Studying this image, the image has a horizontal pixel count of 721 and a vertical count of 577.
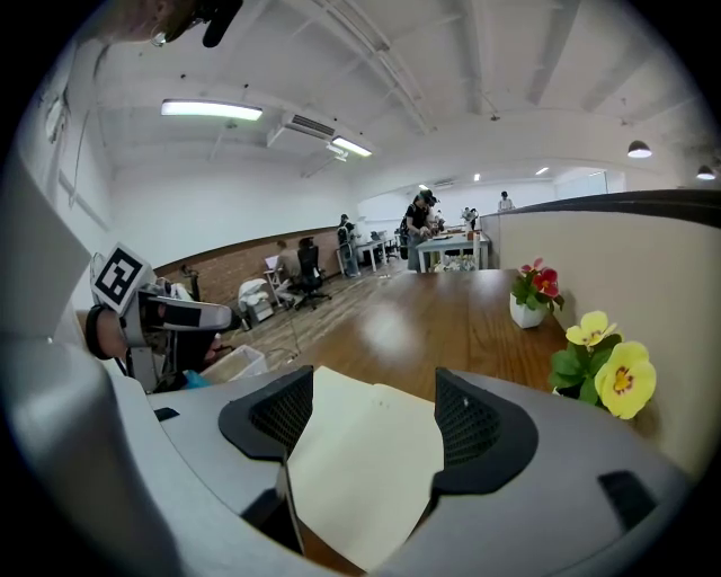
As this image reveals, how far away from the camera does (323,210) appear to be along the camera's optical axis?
411.9cm

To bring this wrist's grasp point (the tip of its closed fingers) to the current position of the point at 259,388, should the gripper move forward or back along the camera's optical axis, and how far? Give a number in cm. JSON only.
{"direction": "back", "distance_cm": 4.9}

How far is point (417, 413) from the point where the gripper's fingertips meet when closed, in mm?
162

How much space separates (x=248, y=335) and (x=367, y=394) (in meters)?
2.69

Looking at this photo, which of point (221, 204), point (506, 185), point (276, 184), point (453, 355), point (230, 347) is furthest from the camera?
point (506, 185)

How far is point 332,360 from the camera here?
0.36m

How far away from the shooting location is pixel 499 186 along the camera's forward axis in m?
3.80

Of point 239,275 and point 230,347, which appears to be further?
point 239,275

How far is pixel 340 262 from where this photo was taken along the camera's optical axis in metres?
4.68

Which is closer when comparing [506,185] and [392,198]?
[506,185]

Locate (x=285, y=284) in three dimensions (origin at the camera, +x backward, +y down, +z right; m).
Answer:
(-2.714, 0.001, -1.457)

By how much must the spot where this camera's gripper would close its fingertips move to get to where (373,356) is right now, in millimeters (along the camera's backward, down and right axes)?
(-241, 103, 13)

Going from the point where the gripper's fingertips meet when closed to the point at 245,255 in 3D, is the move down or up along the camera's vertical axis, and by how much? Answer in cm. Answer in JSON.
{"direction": "up", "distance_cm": 59.4}

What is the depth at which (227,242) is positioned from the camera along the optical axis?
93.41 inches

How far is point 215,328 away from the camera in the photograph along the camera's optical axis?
0.449 ft

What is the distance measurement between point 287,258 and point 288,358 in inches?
64.29

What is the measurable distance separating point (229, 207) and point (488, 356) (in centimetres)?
373.5

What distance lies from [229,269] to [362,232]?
3932 millimetres

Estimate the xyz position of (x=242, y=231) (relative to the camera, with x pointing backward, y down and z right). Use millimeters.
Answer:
(-2586, -969, -2339)

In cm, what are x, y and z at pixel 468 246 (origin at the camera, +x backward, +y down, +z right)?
(-157.4, -39.3, 100.0)

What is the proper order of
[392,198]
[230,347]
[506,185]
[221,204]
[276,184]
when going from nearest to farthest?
[230,347] → [221,204] → [276,184] → [506,185] → [392,198]

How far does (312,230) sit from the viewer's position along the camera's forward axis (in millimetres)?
3898

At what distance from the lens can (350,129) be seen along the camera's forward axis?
113.96 inches

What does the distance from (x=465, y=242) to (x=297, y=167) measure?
4040 mm

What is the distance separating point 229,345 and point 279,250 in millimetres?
1686

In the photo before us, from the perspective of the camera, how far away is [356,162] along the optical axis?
444.2 cm

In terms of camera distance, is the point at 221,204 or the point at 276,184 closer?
the point at 221,204
